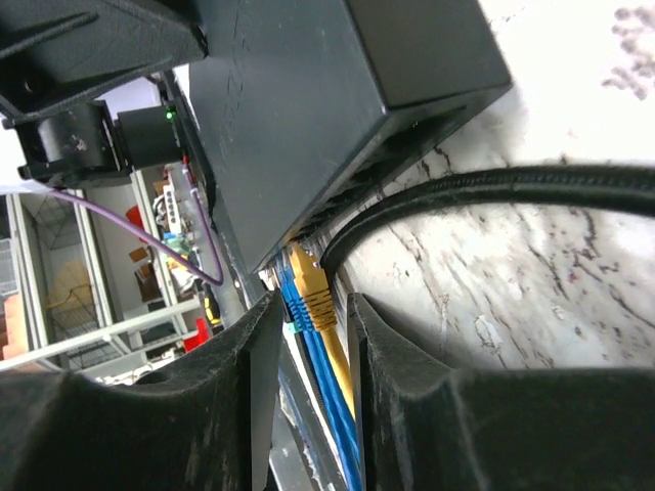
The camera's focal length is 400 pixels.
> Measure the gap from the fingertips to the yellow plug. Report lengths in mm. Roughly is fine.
8 millimetres
